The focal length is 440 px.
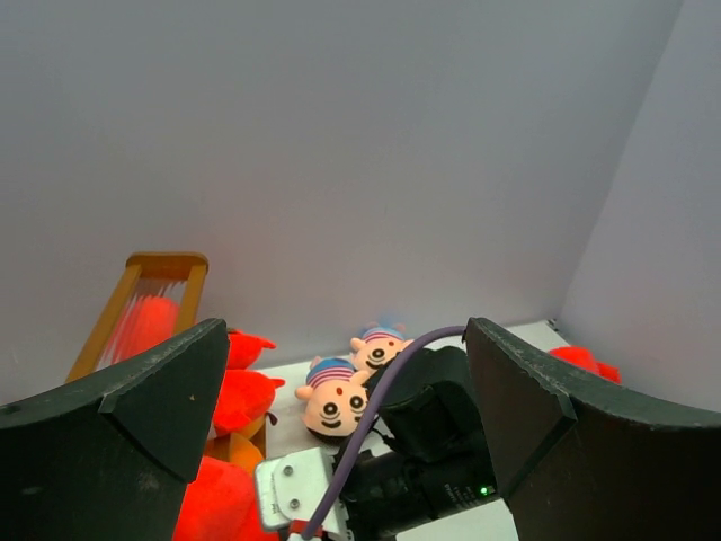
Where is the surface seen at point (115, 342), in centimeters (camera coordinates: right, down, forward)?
(-30.2, 7.9, 53.3)

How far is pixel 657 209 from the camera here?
876 millimetres

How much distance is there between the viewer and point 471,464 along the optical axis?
29.9cm

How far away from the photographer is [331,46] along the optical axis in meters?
0.608

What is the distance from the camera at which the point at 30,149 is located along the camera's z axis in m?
0.545

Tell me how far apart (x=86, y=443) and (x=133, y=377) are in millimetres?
20

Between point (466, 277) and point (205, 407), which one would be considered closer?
point (205, 407)

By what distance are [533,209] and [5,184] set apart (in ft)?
2.911

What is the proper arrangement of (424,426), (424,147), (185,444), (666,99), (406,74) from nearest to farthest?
(185,444), (424,426), (406,74), (424,147), (666,99)

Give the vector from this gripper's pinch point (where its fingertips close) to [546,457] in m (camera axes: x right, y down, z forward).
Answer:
(0.042, 0.019, -0.063)

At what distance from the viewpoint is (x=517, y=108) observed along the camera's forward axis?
0.772 metres

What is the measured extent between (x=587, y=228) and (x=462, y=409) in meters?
0.881

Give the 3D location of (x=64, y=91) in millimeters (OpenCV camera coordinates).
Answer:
(-361, -223, 527)

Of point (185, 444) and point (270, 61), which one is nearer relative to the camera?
point (185, 444)

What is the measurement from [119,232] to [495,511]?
0.697 meters

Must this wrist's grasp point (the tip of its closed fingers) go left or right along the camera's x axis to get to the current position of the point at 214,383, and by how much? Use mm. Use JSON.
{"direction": "left", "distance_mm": 41}

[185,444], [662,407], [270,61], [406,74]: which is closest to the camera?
[662,407]

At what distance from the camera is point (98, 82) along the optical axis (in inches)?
21.03

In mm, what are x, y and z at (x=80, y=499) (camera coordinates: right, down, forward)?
(-47, 37, 72)

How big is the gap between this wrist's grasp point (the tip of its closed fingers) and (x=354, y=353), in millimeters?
808

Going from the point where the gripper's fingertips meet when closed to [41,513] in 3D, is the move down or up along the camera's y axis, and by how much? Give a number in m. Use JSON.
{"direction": "down", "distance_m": 0.020}

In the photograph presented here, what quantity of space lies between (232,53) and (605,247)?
870 millimetres

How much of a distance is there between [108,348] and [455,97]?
0.620 m

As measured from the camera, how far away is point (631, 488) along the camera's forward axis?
61mm

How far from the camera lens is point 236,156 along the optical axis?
64.1 cm

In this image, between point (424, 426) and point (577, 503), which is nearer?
point (577, 503)

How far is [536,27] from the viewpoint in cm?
70.3
